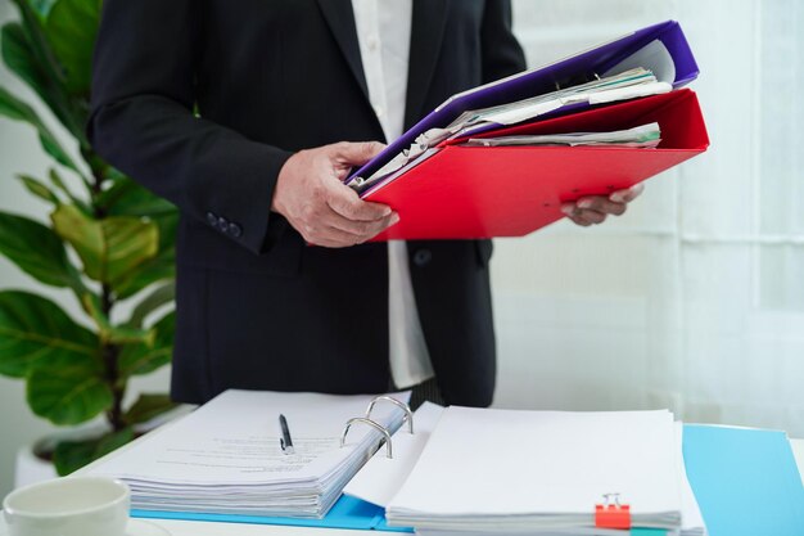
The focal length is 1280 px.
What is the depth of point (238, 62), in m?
1.21
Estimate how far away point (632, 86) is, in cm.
93.7
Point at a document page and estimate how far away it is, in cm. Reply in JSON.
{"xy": [245, 440], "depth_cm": 102.8}
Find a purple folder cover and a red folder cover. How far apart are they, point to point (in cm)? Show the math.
Purple folder cover: pixel (547, 82), depth ≈ 95.5 cm
Red folder cover: pixel (537, 171), depth ≈ 99.6 cm
Gap in the image plane ≈ 6.3 cm
Depth gap = 99.6 − 95.5 = 4.1 cm
Total distance = √(gap in the image plane² + depth gap²) = √(6.3² + 4.1²) = 7.5 cm
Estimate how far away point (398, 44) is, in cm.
126.8
